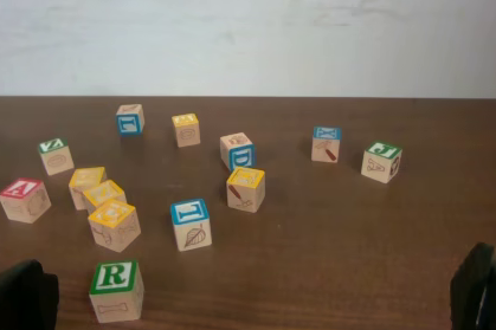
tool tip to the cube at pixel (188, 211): 24.7 cm
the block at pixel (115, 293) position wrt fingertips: left 8.4 cm, down 13.5 cm, forward 12.7 cm
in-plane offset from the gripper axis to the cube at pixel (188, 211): left 4.2 cm, down 12.3 cm
